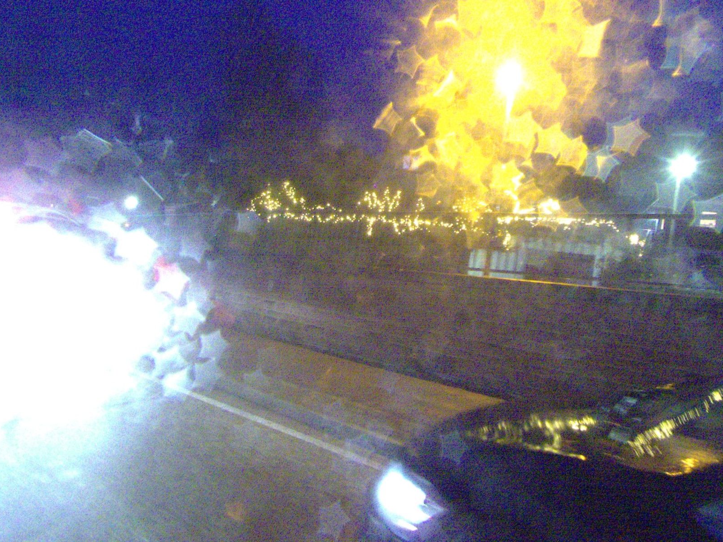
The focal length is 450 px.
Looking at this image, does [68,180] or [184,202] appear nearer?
[68,180]

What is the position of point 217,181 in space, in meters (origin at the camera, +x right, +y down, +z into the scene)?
(-13.00, -7.77, 41.12)

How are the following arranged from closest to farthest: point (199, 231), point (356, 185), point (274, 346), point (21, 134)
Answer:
point (21, 134), point (274, 346), point (199, 231), point (356, 185)

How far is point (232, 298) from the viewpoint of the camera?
33.2 feet

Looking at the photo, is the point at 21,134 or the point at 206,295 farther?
the point at 206,295

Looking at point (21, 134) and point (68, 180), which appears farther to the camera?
point (68, 180)

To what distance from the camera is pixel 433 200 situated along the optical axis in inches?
960

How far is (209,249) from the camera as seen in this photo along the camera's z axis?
1125 cm

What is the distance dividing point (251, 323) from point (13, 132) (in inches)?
230

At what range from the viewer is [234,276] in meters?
10.2

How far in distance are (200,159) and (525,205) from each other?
93.2ft

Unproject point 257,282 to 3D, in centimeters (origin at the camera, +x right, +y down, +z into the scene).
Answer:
(-223, 25, 963)

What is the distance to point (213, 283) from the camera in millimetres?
10707

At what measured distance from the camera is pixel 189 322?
391 inches

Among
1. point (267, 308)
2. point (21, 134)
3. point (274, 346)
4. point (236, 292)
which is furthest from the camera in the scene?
point (236, 292)

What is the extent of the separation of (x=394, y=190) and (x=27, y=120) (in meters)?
16.8

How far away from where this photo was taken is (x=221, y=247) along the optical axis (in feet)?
36.2

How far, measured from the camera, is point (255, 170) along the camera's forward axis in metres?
36.8

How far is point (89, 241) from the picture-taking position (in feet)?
15.6

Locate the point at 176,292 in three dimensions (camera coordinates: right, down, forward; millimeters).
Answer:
(-4831, 561, 11816)

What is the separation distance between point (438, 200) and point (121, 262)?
20.8m

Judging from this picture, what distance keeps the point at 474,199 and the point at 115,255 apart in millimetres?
16361

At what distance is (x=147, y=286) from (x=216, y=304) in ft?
17.9
